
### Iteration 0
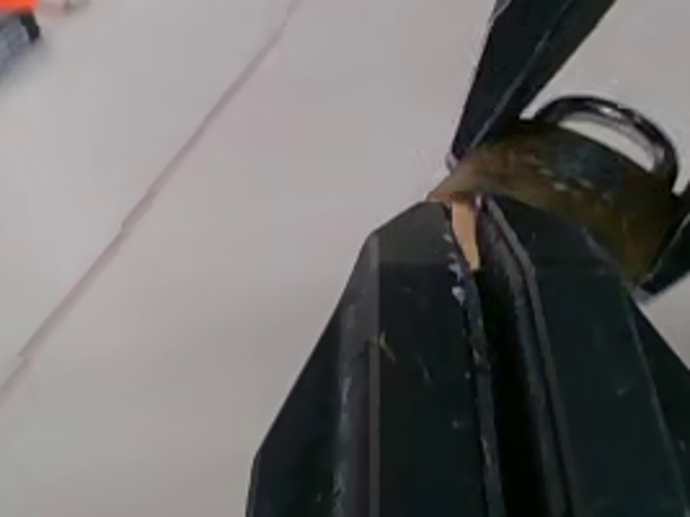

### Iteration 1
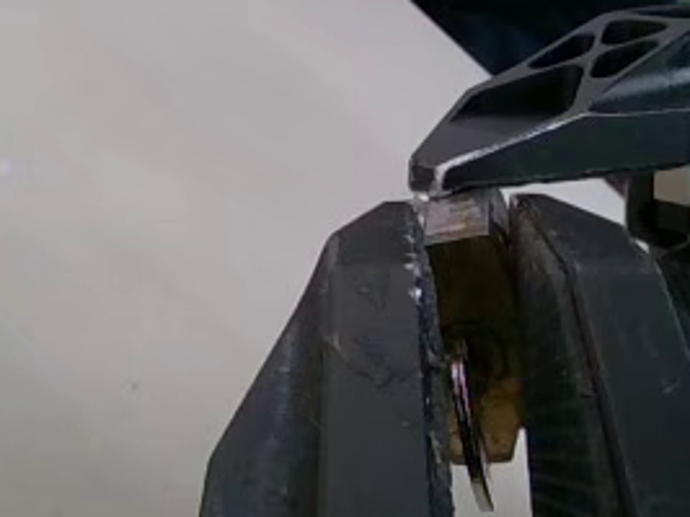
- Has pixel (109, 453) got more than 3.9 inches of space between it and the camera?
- yes
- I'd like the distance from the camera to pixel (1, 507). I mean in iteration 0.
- roughly 10.0 inches
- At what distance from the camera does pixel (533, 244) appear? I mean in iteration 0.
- roughly 3.1 inches
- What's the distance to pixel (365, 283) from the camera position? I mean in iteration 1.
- roughly 3.1 inches
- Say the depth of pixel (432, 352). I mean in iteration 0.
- roughly 2.8 inches
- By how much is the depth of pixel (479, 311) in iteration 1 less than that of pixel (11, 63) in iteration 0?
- 14.1 inches
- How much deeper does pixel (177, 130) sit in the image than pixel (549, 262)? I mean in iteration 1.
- roughly 10.9 inches
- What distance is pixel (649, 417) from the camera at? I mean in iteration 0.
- roughly 2.5 inches
